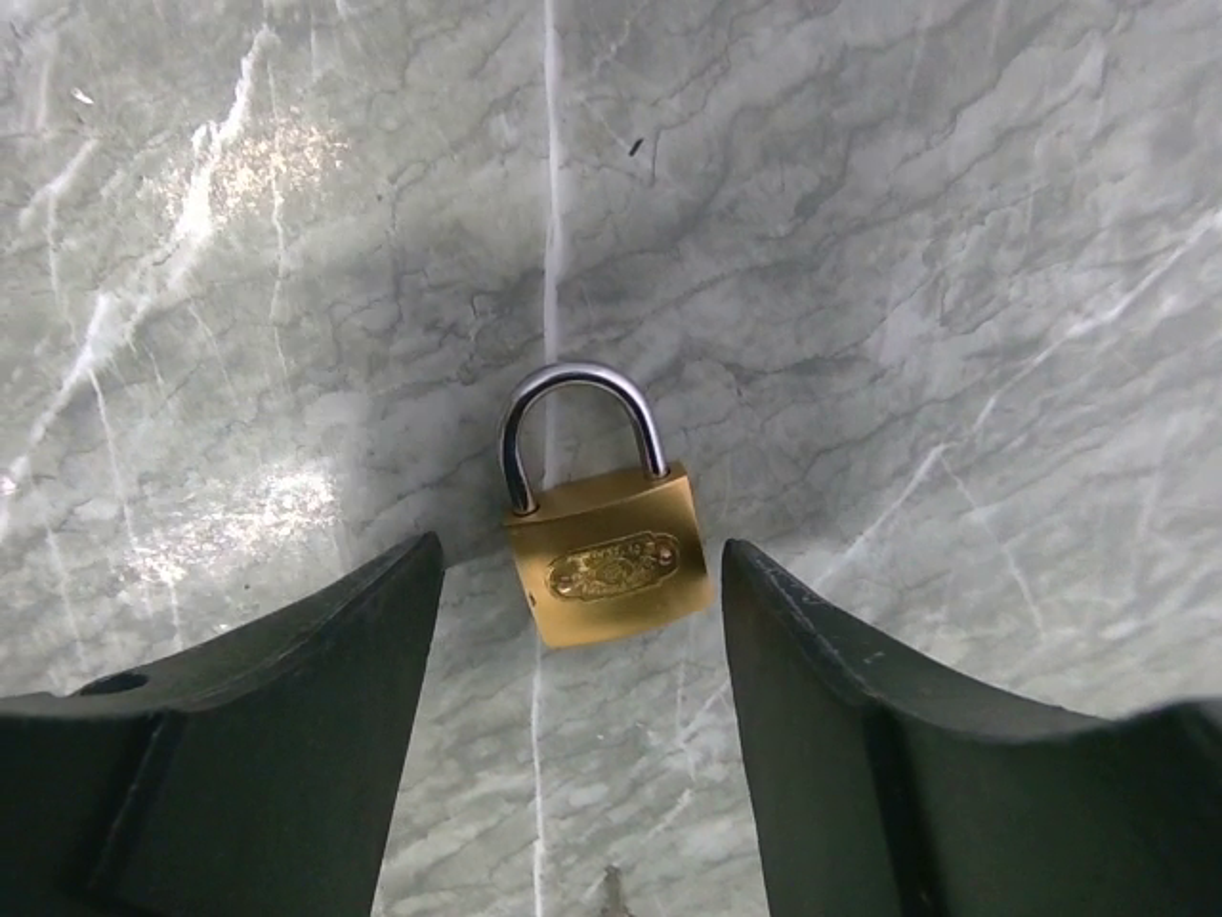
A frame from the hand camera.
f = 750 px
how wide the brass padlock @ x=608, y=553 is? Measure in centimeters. ~3.6 centimeters.
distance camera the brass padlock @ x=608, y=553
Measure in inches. ~5.7 inches.
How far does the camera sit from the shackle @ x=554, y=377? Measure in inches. ~5.5 inches.
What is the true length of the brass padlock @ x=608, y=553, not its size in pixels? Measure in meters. ~0.057 meters.
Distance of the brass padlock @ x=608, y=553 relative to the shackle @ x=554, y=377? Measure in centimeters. ~3.5 centimeters.
